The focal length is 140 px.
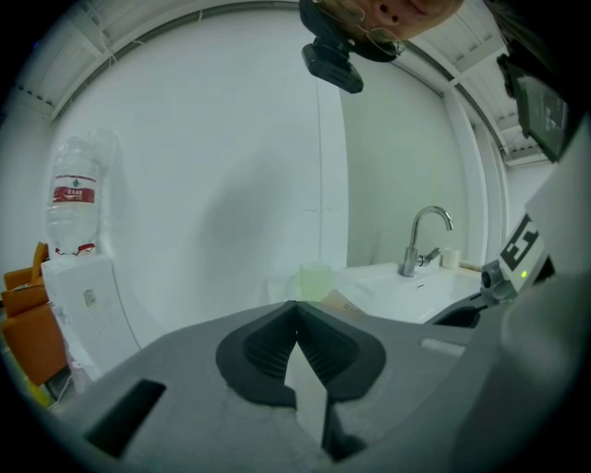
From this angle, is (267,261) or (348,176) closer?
(267,261)

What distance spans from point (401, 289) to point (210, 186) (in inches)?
27.45

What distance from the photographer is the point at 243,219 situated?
0.40m

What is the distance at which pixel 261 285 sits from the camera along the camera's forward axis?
0.41 metres

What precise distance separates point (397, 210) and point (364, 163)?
340mm

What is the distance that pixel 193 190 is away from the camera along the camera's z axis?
0.37m

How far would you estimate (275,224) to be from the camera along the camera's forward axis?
409 mm

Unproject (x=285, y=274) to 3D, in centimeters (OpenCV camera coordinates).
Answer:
(-3.1, 12.4, 41.9)

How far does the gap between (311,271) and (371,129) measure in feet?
3.00

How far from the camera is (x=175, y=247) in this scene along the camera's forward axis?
375mm

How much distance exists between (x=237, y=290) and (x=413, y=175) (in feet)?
3.89

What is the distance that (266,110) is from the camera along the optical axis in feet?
1.27

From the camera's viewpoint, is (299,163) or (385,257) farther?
(385,257)

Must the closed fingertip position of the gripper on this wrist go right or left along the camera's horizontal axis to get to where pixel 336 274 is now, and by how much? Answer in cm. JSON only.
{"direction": "right", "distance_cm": 12.5}

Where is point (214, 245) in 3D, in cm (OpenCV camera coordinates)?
(-24.8, 3.2, 39.0)

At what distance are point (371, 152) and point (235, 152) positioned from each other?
2.375ft

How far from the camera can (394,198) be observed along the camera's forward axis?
716 mm

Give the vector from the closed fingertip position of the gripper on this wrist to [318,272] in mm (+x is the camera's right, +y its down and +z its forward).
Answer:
(44, 34, 209)

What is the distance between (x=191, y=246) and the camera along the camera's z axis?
38.1 cm

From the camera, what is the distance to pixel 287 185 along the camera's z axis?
1.338 feet

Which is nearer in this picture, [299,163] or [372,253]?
[299,163]

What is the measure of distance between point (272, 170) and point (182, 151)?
1.098 ft

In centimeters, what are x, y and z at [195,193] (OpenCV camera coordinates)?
(-31.6, -13.0, 37.4)

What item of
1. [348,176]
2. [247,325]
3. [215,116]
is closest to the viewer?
[247,325]

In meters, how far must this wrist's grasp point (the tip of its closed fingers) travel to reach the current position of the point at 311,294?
0.23

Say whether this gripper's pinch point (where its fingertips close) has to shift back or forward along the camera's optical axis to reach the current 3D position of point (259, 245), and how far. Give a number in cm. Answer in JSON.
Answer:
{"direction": "forward", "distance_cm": 29.6}

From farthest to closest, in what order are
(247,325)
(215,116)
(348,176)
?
(348,176) > (215,116) > (247,325)
